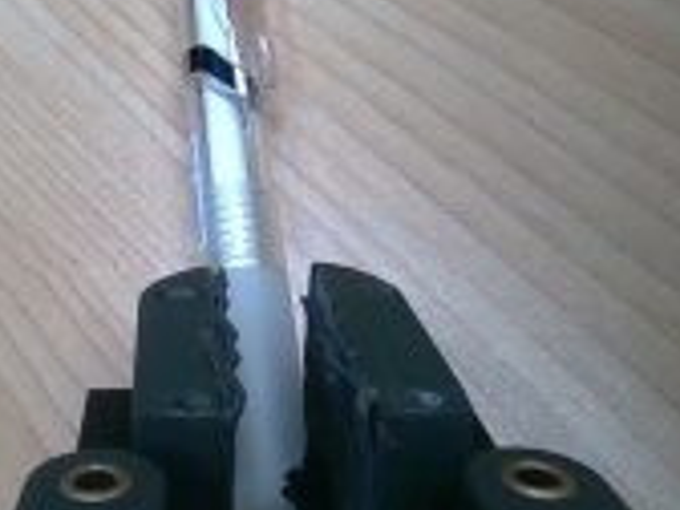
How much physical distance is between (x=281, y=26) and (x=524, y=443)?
0.08 meters

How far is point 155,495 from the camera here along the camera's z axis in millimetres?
65

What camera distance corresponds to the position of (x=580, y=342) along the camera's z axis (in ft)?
0.39

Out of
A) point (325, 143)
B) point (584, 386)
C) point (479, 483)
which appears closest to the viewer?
point (479, 483)

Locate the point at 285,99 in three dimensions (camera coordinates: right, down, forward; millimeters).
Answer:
(-9, -25, 143)

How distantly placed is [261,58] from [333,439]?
0.273 ft

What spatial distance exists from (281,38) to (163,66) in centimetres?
2.0

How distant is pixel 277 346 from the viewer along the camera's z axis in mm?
95

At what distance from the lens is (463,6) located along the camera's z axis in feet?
0.51

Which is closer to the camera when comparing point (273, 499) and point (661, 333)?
point (273, 499)

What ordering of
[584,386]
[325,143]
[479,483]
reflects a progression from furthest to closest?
[325,143], [584,386], [479,483]

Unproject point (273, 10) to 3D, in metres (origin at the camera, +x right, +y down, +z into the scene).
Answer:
(-0.012, -0.042, 0.155)

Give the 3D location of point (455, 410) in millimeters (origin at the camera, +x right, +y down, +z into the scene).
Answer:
(9, 13, 74)

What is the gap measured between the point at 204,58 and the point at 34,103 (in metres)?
0.03

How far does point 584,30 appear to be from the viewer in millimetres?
150

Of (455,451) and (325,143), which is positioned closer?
(455,451)

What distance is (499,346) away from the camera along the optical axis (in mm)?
118

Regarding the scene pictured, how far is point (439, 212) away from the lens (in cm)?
13.0

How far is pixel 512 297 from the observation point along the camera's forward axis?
12.2 centimetres

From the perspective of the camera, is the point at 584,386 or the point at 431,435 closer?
the point at 431,435

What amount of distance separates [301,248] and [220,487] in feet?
0.17

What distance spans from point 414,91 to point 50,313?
66 mm

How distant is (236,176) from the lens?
12.5cm
